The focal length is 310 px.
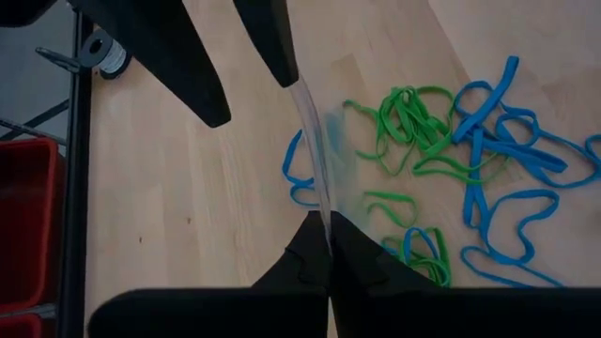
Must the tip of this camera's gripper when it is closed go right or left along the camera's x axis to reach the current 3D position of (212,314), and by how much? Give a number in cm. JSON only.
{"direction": "left", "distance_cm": 2.1}

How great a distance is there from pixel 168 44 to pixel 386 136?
0.223 meters

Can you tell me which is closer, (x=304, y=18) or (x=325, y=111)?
(x=325, y=111)

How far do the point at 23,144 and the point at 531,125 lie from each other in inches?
54.90

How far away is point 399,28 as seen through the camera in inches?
12.00

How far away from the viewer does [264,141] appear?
32.6 centimetres

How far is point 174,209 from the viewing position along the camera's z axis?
344 millimetres

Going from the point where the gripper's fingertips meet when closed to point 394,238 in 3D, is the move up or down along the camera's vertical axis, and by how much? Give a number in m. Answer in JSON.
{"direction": "down", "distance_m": 0.036}

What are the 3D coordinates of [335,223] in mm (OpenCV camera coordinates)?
(10, 16, 94)

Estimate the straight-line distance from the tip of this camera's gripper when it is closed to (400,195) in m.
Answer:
0.167

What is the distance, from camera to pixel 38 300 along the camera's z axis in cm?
88.7

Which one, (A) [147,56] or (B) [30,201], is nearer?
(A) [147,56]

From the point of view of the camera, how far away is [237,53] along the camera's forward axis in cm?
37.7

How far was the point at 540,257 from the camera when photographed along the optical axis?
215 millimetres

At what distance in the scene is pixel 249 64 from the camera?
0.363 metres

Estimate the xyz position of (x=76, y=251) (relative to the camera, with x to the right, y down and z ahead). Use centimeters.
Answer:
(-27.9, 9.8, 37.1)

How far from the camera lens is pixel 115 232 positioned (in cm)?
36.7

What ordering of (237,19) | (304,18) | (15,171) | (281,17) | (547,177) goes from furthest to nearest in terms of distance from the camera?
1. (15,171)
2. (237,19)
3. (304,18)
4. (547,177)
5. (281,17)

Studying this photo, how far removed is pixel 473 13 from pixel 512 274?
23.2 cm

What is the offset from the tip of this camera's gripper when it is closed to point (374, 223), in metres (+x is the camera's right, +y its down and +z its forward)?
(0.052, 0.026, 0.153)

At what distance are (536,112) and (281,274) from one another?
10.64 inches

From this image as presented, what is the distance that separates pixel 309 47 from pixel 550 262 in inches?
11.49

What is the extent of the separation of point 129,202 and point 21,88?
7.520ft

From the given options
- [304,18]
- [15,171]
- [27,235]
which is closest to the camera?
[304,18]

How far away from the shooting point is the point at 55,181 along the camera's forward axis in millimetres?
1032

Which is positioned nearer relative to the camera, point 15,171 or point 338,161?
point 338,161

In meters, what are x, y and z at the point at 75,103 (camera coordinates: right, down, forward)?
(-0.335, -0.101, 0.444)
